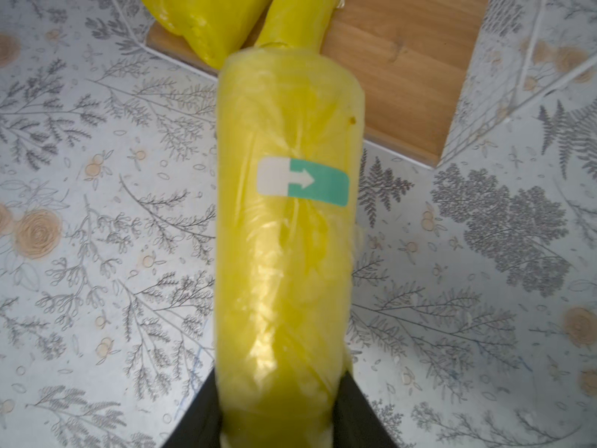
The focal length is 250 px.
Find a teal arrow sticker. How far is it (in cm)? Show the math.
Pixel: (293, 178)
Opposite edges: (257, 173), (349, 187)
Size in the image = √((349 - 257)² + (187 - 173)²) = 93 px
Physical size ≈ 2.7 cm
Distance = focal length × physical size / size in the image = 250 × 2.7 / 93 = 7.3 cm
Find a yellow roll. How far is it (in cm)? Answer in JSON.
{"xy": [290, 100], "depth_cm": 7.0}
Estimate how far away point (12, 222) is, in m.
0.211
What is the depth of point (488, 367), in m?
0.196
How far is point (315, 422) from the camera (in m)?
0.066
